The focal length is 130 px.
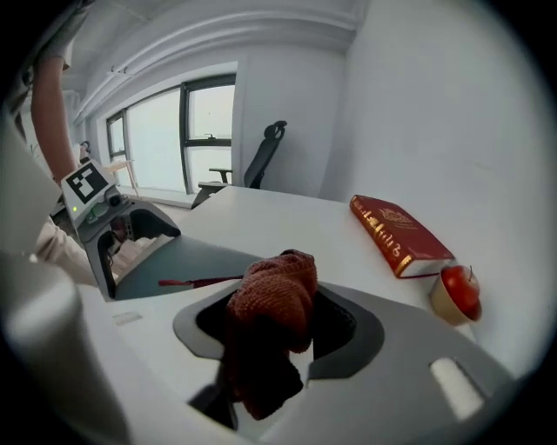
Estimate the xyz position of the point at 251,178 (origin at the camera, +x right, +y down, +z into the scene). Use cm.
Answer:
(-22.7, -33.8, 108.5)

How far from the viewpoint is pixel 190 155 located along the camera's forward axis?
1659mm

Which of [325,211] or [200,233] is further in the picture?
[325,211]

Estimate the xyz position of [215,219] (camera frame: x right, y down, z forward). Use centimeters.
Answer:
(-14.1, 0.3, 27.8)

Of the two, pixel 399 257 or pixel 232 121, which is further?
pixel 232 121

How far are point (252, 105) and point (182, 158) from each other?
1.33m

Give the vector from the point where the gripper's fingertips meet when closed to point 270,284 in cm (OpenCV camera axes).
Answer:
(0.2, -1.7, -3.9)

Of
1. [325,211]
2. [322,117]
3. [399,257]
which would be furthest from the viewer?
[322,117]

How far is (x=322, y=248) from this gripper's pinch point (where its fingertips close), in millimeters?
159

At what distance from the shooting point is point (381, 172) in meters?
0.48

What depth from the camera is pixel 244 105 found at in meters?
1.08

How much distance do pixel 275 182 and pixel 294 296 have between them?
4.826 ft

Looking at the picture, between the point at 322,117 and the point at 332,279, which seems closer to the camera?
the point at 332,279

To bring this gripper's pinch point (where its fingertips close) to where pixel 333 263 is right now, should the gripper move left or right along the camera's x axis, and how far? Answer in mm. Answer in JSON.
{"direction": "right", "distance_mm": 100}

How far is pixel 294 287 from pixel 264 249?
0.15m

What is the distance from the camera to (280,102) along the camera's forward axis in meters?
1.04

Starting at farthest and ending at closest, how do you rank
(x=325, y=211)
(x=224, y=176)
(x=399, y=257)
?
(x=224, y=176), (x=325, y=211), (x=399, y=257)

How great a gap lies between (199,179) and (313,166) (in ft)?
5.55

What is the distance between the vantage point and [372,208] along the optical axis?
12.18 inches

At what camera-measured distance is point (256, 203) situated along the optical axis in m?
0.36

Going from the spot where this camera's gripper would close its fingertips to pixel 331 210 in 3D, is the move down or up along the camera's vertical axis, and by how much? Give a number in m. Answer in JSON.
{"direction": "up", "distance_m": 0.075}

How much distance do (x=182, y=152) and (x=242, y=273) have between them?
2247 mm

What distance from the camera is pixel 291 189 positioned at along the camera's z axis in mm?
1485

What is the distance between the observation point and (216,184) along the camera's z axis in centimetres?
86.5

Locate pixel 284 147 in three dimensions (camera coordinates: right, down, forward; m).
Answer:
(0.058, -0.737, 1.269)

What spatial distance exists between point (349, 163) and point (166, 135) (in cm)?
251.0

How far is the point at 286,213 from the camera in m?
0.34
